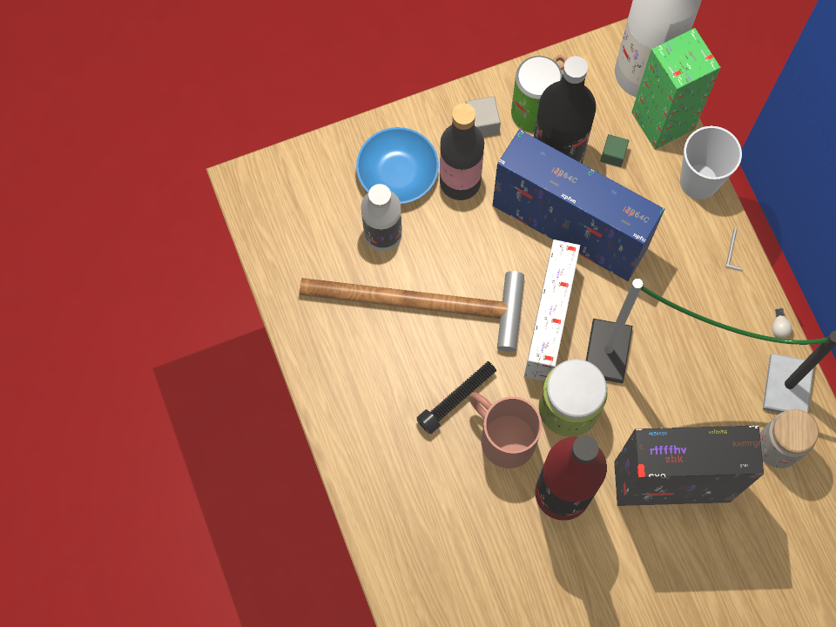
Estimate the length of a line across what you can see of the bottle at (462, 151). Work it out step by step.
Real size ~ 5.9 cm
Edges: (440, 151), (483, 151)
Apparent size = 483 - 440 = 43 px
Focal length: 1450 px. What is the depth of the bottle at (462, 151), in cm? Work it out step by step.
Distance from the camera = focal length * real size / apparent size = 1450 * 5.9 / 43 = 199.0 cm
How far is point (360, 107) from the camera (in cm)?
311.2
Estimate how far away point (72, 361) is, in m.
2.953
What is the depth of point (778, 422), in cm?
189.4
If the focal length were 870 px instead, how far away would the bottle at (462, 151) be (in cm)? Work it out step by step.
Distance from the camera = focal length * real size / apparent size = 870 * 5.9 / 43 = 119.4 cm
